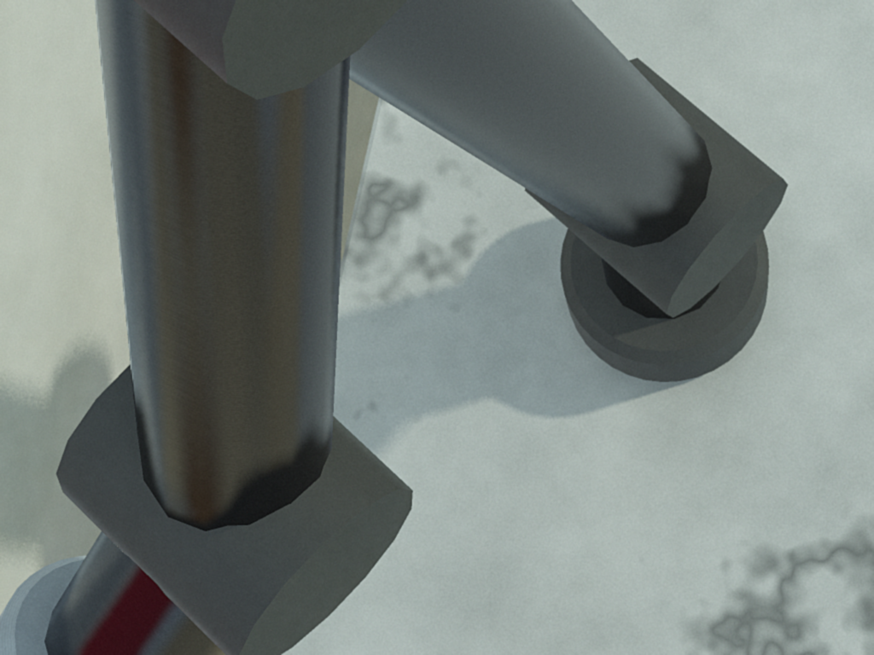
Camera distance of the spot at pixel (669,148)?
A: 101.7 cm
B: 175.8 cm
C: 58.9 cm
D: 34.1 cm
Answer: C: 58.9 cm
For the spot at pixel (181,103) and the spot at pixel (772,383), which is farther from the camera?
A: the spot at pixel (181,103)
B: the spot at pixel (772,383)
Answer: B: the spot at pixel (772,383)
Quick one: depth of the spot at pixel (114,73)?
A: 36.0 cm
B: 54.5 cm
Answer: A: 36.0 cm
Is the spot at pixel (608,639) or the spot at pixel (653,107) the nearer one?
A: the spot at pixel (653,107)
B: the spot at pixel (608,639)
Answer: A: the spot at pixel (653,107)
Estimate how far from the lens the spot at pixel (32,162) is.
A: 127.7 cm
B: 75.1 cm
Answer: B: 75.1 cm
